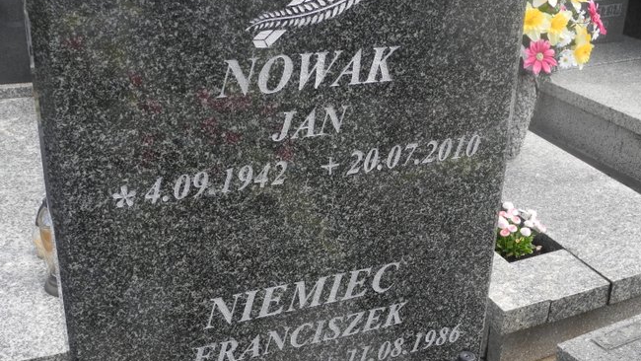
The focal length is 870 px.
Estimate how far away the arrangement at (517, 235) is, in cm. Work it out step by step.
Edge pixels: (510, 202), (510, 261)
Physical span ≈ 17.0 cm
Span in pixels = 261 - 202 = 59 px
Depth = focal length · physical span / span in pixels = 870 · 17.0 / 59 = 250.7 cm
